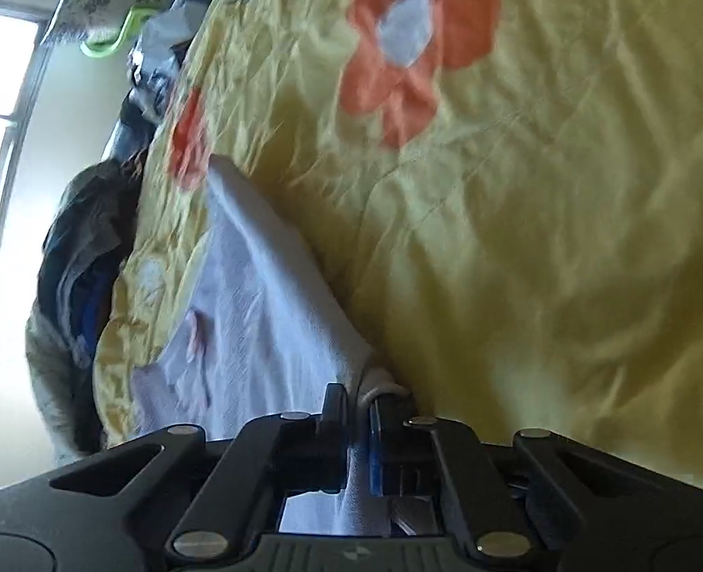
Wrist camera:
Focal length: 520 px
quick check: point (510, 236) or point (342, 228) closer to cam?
Point (510, 236)
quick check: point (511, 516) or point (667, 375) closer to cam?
Point (511, 516)
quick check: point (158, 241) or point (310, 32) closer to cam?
Point (310, 32)
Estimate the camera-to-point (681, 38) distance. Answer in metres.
About 0.085 m
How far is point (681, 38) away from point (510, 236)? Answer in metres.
About 0.065 m
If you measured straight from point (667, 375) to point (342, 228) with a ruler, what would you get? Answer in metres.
About 0.129 m
